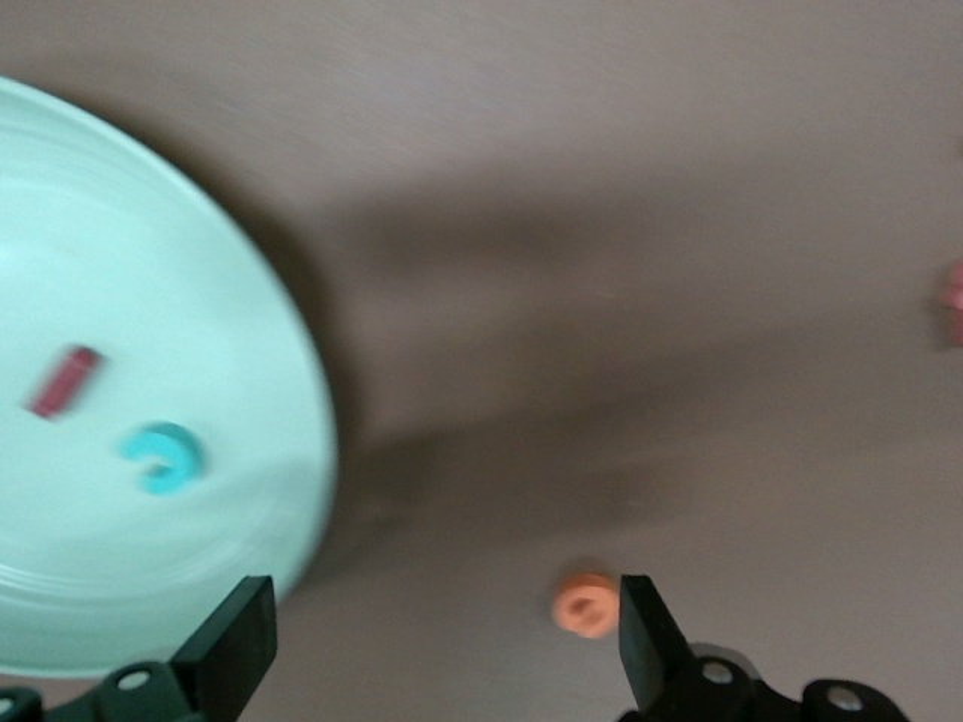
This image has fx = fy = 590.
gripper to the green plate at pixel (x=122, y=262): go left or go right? Left
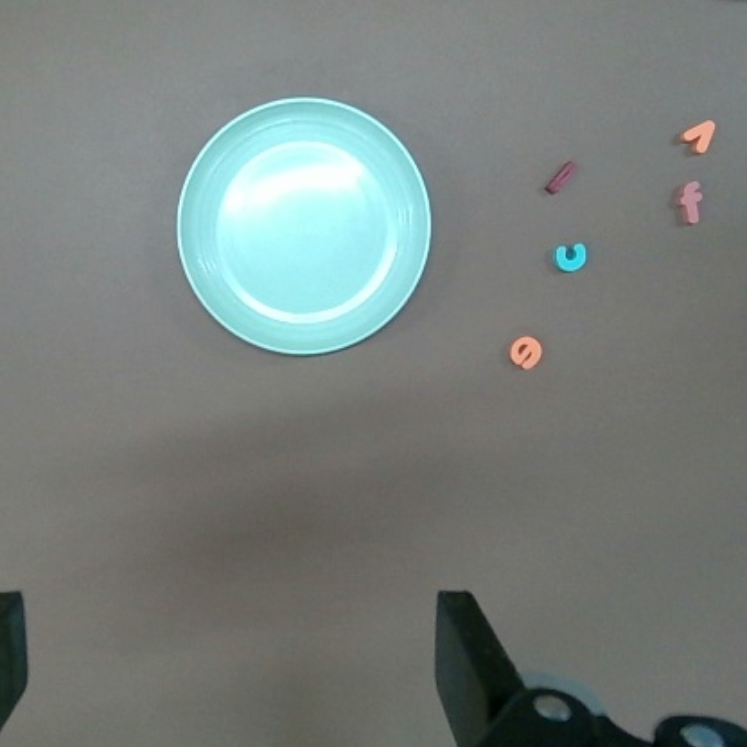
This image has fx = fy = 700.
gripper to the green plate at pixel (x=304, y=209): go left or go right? Right
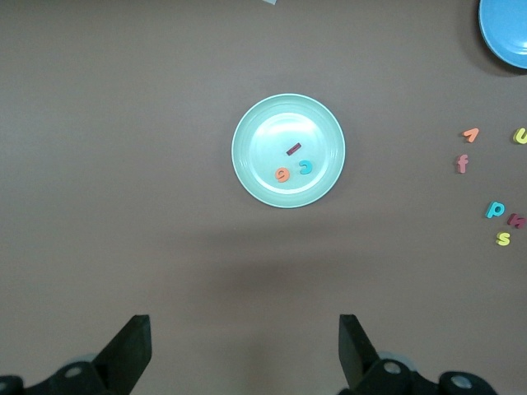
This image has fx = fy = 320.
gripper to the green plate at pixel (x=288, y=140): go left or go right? Right
